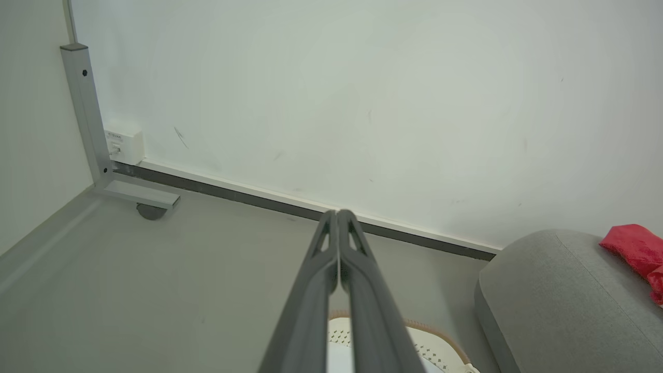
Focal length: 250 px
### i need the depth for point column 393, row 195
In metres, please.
Its depth is about 0.775 metres.

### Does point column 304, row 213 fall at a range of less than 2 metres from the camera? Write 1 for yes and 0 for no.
1

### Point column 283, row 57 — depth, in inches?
It's roughly 22.1 inches from the lens.

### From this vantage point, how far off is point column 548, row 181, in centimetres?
Maybe 73.5 centimetres.

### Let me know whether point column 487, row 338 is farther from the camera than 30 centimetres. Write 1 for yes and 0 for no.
1

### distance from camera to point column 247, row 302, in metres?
Maybe 0.559 metres.

